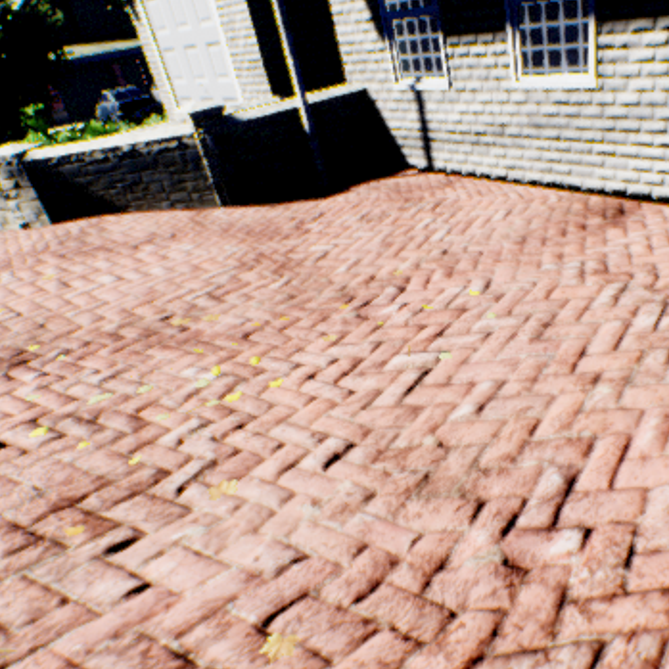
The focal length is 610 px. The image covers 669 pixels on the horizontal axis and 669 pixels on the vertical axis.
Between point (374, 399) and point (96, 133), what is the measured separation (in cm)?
1599

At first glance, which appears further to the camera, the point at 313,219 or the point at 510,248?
the point at 313,219

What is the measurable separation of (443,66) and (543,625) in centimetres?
637

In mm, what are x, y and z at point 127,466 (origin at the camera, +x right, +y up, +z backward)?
(-1037, -693, -3408)

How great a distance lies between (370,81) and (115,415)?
6.03m

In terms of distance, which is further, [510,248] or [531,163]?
[531,163]

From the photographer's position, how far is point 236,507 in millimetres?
2951

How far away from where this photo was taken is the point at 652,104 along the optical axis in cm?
502

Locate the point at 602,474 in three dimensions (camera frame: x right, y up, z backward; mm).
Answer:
(1215, -634, -2587)

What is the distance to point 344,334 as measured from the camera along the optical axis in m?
4.34

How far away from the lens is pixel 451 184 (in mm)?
7259

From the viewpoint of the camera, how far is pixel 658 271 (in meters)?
4.20

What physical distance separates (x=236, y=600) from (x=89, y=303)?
377 centimetres

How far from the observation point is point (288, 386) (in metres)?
3.85

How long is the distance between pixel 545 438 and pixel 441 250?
111 inches

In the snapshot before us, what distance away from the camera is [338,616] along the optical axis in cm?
229

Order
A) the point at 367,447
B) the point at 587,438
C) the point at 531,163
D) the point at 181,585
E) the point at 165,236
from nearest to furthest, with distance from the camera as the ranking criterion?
1. the point at 181,585
2. the point at 587,438
3. the point at 367,447
4. the point at 531,163
5. the point at 165,236

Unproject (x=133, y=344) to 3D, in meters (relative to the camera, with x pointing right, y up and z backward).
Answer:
(-1.40, -0.08, -4.77)

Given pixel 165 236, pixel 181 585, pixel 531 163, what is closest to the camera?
pixel 181 585

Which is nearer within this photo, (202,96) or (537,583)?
(537,583)

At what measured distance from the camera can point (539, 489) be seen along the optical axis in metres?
2.60

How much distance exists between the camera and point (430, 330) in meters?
4.13

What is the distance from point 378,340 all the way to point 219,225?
3.60 m
